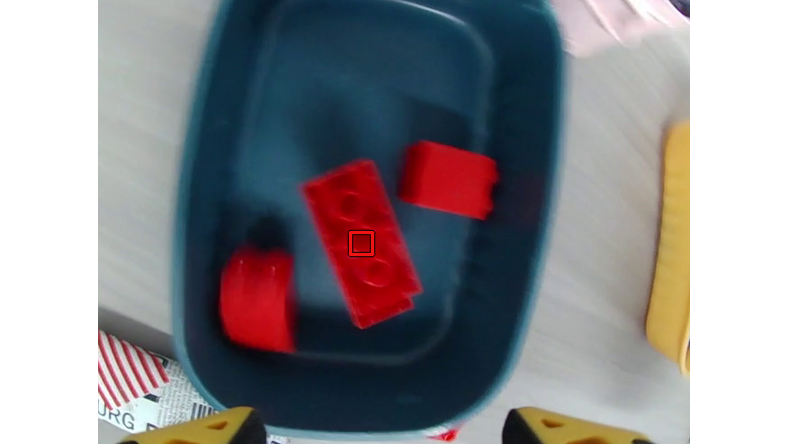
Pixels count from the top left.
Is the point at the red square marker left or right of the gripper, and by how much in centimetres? left 0.7 centimeters
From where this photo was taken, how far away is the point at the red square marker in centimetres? 17.1 centimeters
